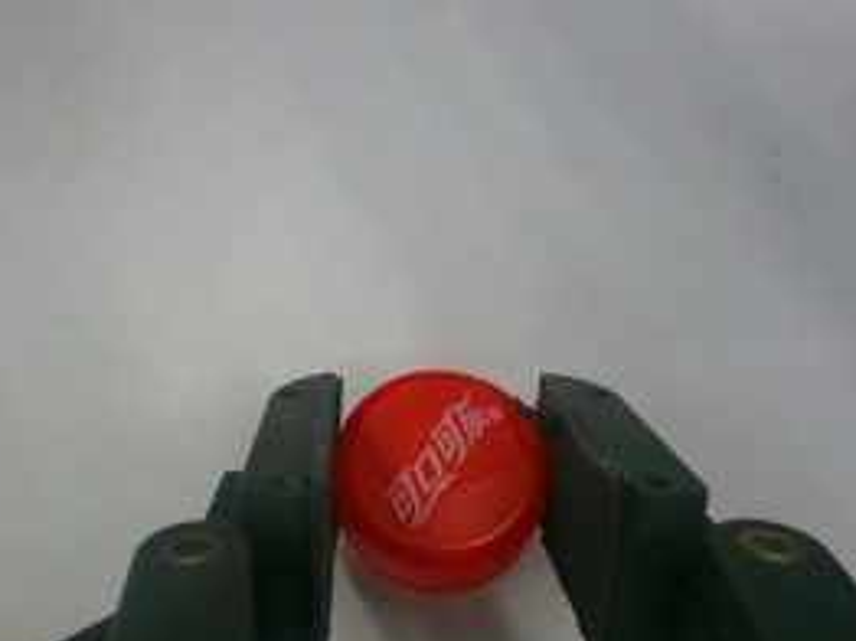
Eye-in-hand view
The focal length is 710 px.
**Question:** Camera-to-red bottle cap near [442, 482] range, in meters? Round it.
**Answer:** 0.08 m.

**Question:** Determine whether the red bottle cap near [442, 482] is wider than 0.01 m.
**Answer:** Yes.

